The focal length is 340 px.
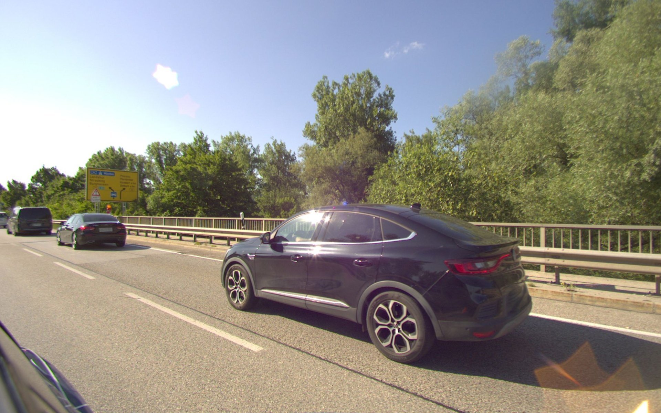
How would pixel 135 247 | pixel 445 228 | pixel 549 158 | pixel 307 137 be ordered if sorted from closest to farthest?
pixel 445 228 < pixel 549 158 < pixel 135 247 < pixel 307 137

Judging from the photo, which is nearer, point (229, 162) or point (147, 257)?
point (147, 257)

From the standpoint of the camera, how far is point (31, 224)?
71.2 ft

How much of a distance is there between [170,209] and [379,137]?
2792cm

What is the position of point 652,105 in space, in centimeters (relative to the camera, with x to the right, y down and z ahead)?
(797, -236, 837)

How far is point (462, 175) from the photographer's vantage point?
9.83 m

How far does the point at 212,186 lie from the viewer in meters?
29.0

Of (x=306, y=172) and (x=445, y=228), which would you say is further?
(x=306, y=172)

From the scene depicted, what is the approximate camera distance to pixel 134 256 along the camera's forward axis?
11.7m

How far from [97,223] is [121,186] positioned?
738 inches

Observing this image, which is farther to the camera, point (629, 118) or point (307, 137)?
point (307, 137)

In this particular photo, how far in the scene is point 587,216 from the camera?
1022 centimetres

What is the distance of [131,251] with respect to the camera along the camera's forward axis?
520 inches

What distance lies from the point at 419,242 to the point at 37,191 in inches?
2777

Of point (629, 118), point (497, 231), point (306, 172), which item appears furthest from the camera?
point (306, 172)

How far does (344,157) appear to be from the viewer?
38218 mm

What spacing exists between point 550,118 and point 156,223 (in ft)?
67.1

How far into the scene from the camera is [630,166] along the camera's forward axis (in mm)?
8546

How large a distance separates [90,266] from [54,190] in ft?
184

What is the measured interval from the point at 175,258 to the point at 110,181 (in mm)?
22834

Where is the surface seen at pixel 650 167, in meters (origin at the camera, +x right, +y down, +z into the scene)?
(7.78, -0.89, 8.22)

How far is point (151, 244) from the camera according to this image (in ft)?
52.0

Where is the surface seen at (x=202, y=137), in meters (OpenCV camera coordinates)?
(-11.62, -6.27, 32.48)
